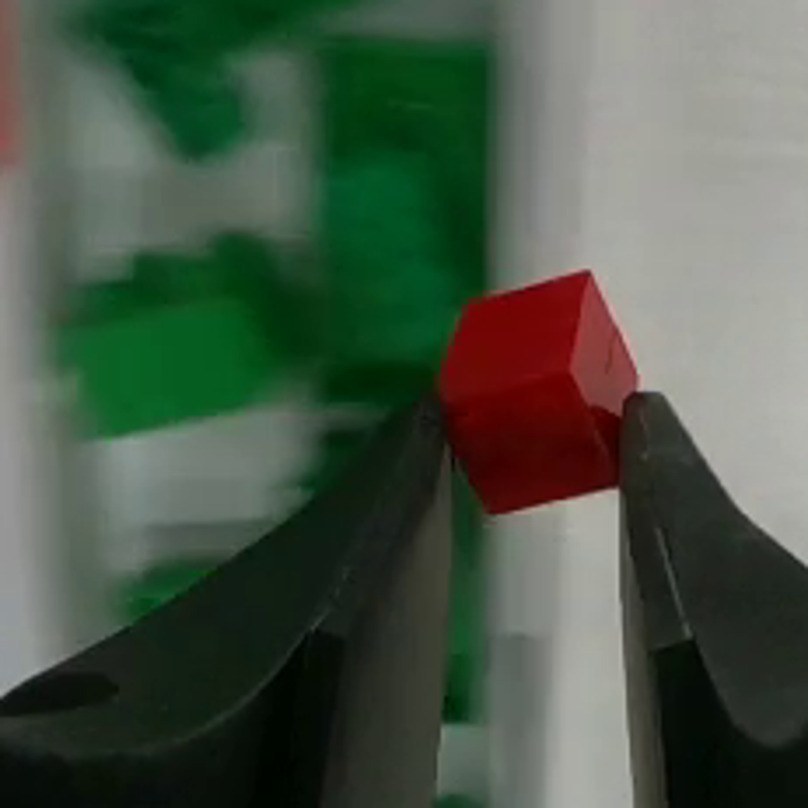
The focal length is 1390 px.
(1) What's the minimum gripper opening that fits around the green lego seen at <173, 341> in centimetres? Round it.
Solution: 4 cm
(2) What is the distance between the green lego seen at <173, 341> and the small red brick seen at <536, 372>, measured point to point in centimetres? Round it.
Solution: 10 cm
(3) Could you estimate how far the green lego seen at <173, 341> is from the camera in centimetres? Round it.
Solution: 21 cm
